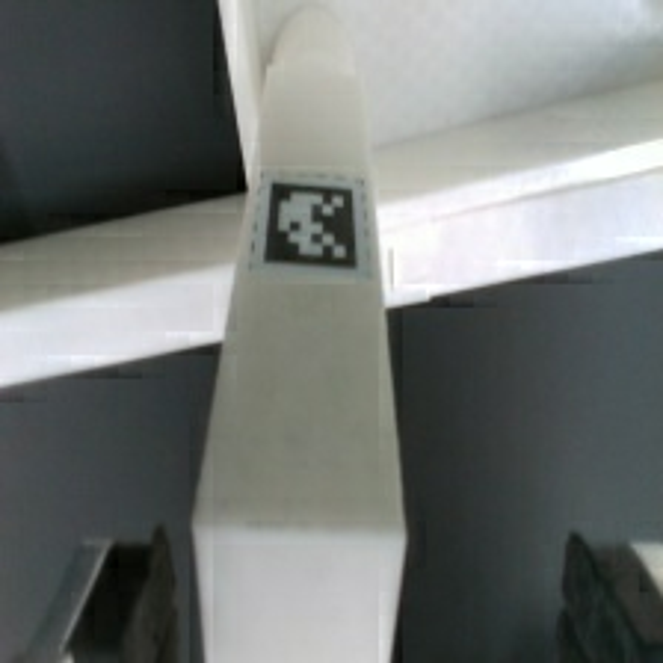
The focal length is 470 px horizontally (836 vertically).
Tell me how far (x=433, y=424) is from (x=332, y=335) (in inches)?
7.14

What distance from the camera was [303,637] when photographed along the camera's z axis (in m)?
0.073

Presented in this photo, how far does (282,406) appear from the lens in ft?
0.252

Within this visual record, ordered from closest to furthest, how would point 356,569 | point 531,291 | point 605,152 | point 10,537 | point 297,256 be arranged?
point 356,569
point 297,256
point 605,152
point 531,291
point 10,537

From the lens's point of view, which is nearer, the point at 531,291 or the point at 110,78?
the point at 110,78

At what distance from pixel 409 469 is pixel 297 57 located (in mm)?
161

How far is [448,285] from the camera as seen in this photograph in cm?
18.8

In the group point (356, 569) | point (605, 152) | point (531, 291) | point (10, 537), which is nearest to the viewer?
point (356, 569)

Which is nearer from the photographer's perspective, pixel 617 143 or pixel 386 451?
pixel 386 451

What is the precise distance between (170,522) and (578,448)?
0.786 feet

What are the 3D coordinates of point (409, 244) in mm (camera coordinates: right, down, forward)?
(28, -18, 180)

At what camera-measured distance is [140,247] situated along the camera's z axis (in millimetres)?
192

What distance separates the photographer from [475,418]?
0.843 ft

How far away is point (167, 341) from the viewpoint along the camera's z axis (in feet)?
0.621

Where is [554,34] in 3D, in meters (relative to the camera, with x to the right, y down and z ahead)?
(0.084, -0.063, 0.180)

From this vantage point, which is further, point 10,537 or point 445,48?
point 10,537

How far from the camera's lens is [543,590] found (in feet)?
1.053

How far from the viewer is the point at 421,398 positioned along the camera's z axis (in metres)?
0.249

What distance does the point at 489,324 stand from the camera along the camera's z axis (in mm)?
233

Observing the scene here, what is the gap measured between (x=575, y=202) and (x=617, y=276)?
0.067 meters

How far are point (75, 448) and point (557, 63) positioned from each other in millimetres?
255

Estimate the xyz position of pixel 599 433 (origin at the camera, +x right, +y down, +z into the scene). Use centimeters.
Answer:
(15.0, 3.4, 26.7)

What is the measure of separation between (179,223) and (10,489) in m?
0.153
